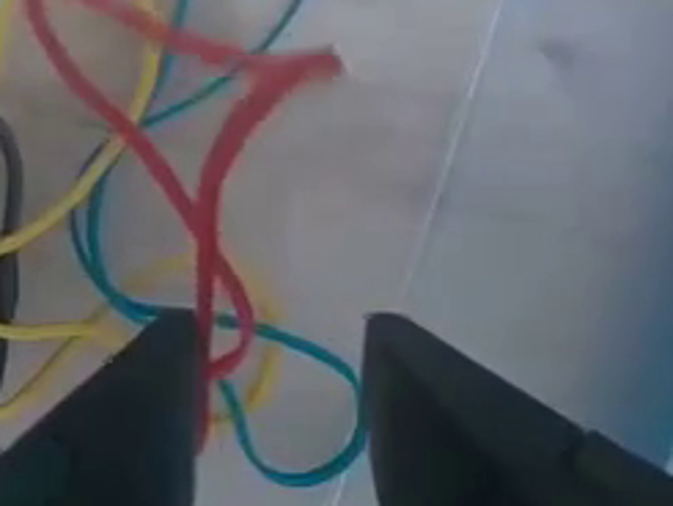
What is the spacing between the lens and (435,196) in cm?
18.9

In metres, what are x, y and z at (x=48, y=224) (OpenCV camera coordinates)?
(-0.055, -0.005, 0.166)

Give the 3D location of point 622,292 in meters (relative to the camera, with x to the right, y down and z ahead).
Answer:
(0.060, 0.008, 0.203)

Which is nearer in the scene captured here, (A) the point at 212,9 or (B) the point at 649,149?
(A) the point at 212,9

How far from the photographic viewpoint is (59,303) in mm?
179

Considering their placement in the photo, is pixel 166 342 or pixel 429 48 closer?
pixel 166 342

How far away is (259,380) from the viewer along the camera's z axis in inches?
7.56

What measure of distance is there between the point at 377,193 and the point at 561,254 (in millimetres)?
42

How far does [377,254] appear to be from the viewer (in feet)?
0.624

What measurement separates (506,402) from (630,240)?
0.129 m

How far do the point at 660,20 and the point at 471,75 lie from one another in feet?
0.130

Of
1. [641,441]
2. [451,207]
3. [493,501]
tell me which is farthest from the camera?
[641,441]

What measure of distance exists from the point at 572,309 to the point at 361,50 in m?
0.072

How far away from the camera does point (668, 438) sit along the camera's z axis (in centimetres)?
21.5

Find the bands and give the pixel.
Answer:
[168, 177]

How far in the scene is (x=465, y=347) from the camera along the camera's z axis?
0.200 m

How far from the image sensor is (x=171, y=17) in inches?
6.65

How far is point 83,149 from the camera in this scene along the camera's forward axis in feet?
0.566
